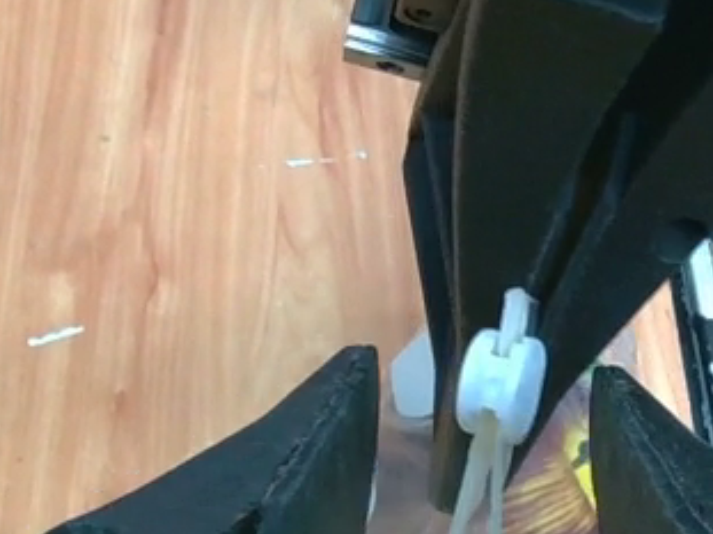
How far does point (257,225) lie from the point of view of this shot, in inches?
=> Looks like 18.0 in.
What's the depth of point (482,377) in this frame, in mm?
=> That's 141 mm.
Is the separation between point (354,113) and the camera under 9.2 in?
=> No.
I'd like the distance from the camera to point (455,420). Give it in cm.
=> It's 15.8 cm away.
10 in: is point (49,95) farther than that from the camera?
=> Yes.
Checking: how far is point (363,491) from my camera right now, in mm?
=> Its depth is about 135 mm.
